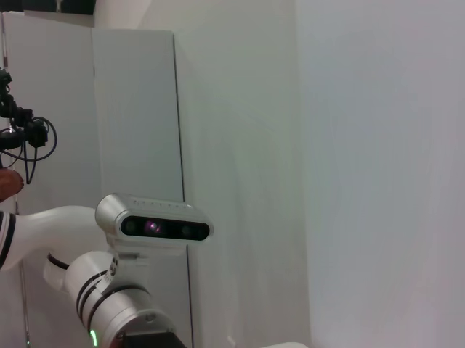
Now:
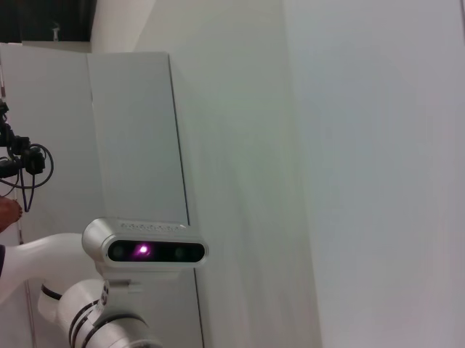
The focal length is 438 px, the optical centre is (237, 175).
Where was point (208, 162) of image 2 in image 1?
[208, 145]
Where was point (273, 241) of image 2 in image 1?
[268, 226]
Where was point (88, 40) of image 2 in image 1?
[91, 14]
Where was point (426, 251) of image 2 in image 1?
[417, 245]
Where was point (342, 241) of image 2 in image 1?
[337, 231]
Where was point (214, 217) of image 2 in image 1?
[210, 200]
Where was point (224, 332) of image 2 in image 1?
[214, 312]
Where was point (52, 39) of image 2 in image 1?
[55, 10]
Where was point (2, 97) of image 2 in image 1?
[5, 67]
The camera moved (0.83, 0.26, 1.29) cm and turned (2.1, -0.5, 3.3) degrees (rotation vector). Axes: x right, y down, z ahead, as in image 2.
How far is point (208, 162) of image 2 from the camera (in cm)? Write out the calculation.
Match in image 1: (208, 145)
Lens distortion: small
Corrected for the turn = (208, 145) rotated by (-2.1, 0.5, -3.3) degrees = (211, 163)
Shift in x = 211 - 208 = 3 px, too small to triangulate
Estimated depth ~ 173.5 cm
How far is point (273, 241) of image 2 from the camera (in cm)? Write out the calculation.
Match in image 1: (268, 226)
Lens distortion: small
Corrected for the turn = (268, 226) rotated by (-2.1, 0.5, -3.3) degrees = (275, 240)
Shift in x = 275 - 273 = 2 px, too small to triangulate
Estimated depth ~ 130.2 cm
